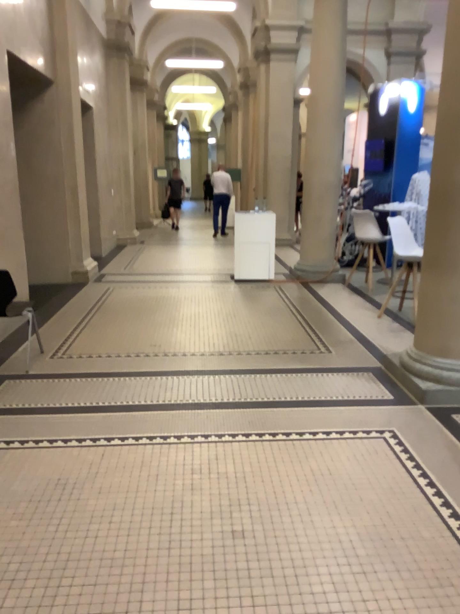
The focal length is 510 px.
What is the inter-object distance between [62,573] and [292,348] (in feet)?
9.11

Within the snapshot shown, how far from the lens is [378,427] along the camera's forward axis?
300 centimetres

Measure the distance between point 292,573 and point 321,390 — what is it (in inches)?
66.3

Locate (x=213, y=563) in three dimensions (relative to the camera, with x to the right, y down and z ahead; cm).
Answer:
(-6, 102, 195)

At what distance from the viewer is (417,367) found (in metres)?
3.49

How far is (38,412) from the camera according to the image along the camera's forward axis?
10.4 feet

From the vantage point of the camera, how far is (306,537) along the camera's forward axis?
2096 mm

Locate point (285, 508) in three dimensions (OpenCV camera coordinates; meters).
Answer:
(0.25, 0.93, 2.27)

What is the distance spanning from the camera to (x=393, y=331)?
15.5ft

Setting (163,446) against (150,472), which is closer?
(150,472)

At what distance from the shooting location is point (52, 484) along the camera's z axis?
243 centimetres

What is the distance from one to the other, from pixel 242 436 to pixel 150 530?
0.90 meters

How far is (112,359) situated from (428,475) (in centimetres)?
249

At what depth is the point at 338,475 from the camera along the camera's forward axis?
2.53 metres

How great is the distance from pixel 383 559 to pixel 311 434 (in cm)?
99

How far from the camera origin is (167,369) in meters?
3.86

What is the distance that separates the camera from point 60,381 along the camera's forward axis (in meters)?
3.64

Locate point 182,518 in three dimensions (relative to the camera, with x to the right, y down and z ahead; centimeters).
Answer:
(-20, 95, 220)

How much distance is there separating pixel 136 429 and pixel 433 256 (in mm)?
2194
